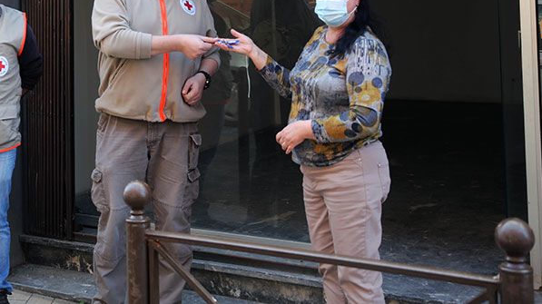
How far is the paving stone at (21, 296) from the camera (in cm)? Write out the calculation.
Endpoints: (8, 296), (30, 296)
True size ≈ 13.8 cm
Size in pixels = 30 − 8 = 22 px
Focal length ≈ 810 px
Distance from the camera = focal length × true size / size in pixels = 810 × 13.8 / 22 = 508.1 cm
